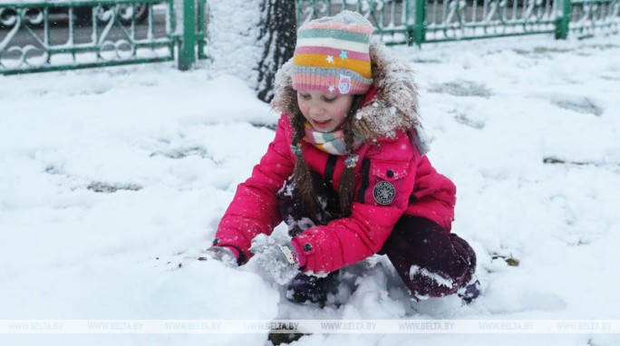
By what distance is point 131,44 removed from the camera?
17.1 ft

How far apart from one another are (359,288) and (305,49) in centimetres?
79

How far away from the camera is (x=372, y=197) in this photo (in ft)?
5.96

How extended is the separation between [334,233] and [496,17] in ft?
33.7

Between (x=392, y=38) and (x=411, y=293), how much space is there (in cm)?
552

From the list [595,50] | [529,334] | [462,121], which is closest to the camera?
[529,334]

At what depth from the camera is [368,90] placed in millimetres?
1911

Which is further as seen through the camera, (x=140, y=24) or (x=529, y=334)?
(x=140, y=24)

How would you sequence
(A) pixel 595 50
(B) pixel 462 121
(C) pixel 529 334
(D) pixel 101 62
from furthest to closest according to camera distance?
(A) pixel 595 50
(D) pixel 101 62
(B) pixel 462 121
(C) pixel 529 334

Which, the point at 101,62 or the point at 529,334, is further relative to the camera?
the point at 101,62

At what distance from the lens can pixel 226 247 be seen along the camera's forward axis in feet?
5.96

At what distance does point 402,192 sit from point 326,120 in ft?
1.07

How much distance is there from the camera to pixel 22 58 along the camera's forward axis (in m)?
4.75

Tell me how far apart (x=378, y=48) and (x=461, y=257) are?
28.0 inches

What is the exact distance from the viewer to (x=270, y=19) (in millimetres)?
4309

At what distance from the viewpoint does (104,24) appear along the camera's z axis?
890 cm

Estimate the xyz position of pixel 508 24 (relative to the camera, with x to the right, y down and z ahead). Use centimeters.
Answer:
(258, -193, 777)

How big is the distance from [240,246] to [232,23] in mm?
2929

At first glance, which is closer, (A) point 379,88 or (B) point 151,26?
(A) point 379,88

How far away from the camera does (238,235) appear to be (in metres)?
1.89

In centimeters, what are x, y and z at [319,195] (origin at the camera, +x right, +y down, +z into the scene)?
(3, 7, 197)

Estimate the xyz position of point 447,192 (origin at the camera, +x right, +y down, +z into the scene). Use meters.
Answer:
(0.47, 0.07, 2.06)

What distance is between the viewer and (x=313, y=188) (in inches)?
76.7
